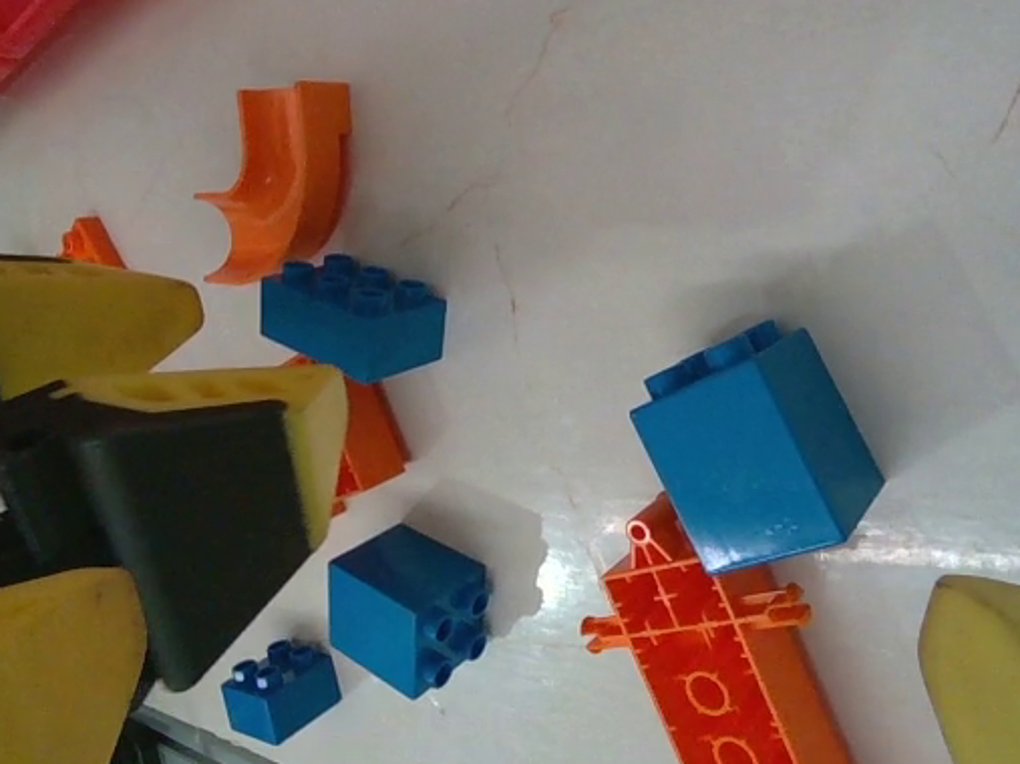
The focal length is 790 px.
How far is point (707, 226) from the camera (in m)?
0.183
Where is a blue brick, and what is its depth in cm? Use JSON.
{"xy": [367, 322], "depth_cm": 21.3}
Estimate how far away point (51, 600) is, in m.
0.081
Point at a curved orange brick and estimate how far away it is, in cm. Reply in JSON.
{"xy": [280, 208], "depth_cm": 25.8}
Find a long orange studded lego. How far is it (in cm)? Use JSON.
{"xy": [715, 644], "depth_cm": 17.8}
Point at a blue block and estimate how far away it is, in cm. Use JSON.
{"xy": [751, 437], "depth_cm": 15.2}
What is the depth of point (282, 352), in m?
0.290
